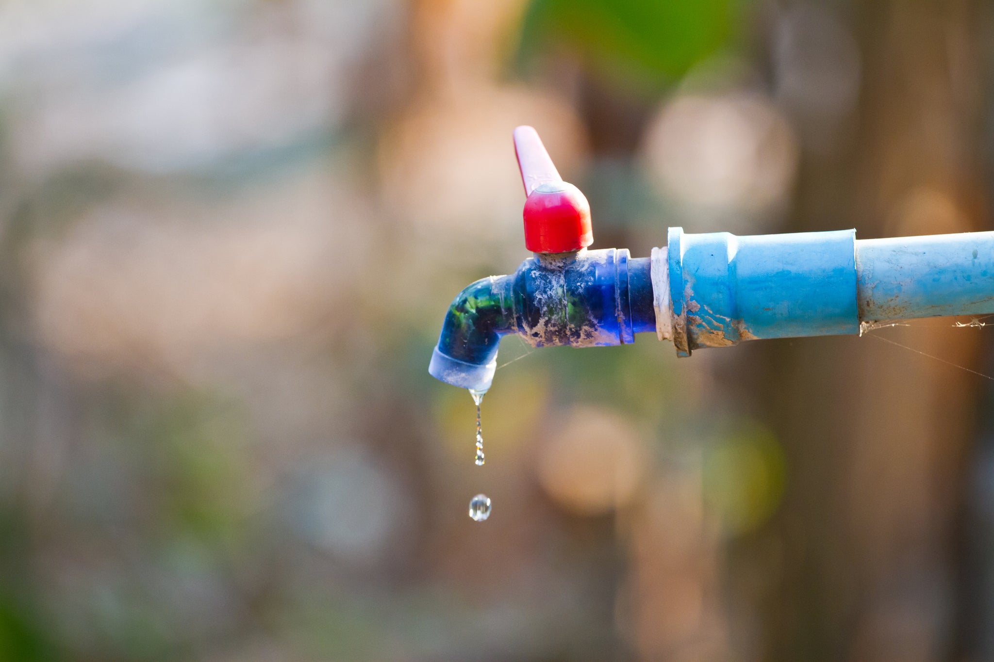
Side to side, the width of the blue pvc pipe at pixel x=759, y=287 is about 1.1 inches.
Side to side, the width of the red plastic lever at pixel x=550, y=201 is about 0.7 inches.
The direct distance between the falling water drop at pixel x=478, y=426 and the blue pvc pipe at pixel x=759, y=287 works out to 5.6 inches.
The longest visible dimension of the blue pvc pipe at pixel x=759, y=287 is 2.1 inches.
